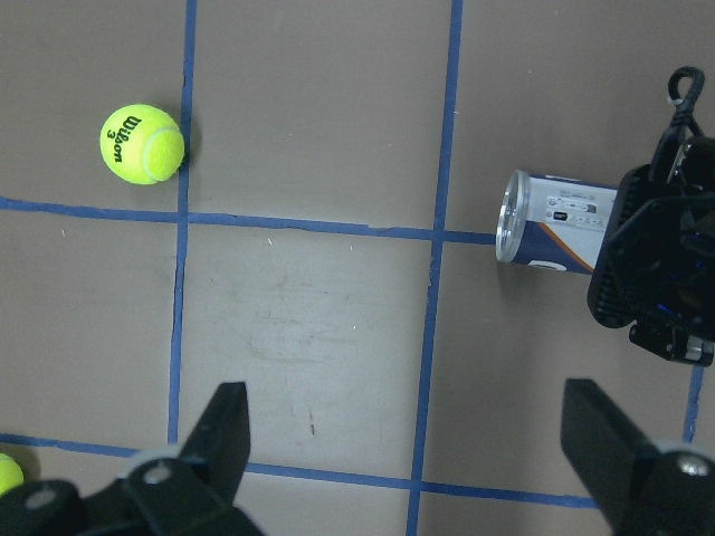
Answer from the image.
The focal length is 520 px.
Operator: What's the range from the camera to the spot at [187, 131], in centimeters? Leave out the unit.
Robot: 48.0
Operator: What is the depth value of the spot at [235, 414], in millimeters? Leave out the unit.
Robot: 131
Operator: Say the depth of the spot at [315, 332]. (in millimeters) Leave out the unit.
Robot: 486
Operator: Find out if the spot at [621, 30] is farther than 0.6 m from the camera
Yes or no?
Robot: no
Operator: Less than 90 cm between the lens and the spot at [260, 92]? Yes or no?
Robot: yes
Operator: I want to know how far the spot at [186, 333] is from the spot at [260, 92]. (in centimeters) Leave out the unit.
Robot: 23.5
